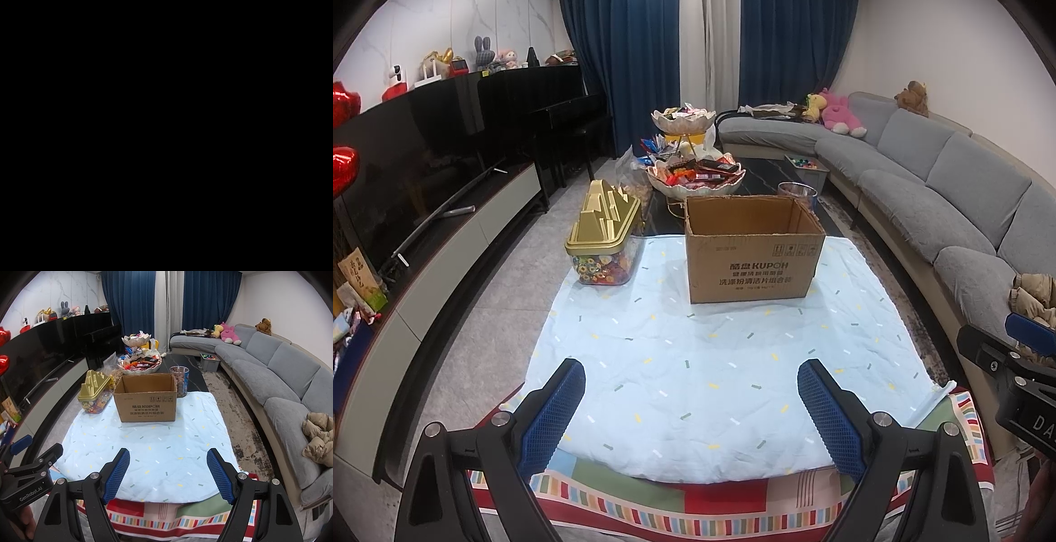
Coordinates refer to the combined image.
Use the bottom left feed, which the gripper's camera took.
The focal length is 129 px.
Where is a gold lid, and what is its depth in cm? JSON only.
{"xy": [94, 394], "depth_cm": 51.6}
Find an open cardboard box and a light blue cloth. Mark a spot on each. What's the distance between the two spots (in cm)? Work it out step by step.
Open cardboard box: pixel (146, 398), depth ~ 44.7 cm
Light blue cloth: pixel (150, 444), depth ~ 45.5 cm
Gap across the image ~ 16.5 cm
Depth gap = 45.5 - 44.7 = 0.8 cm
Total distance = sqrt(gap across the image**2 + depth gap**2) = sqrt(16.5**2 + 0.8**2) = 16.5 cm
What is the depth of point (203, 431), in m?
0.497
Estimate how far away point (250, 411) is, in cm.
116.7
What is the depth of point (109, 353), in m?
1.912
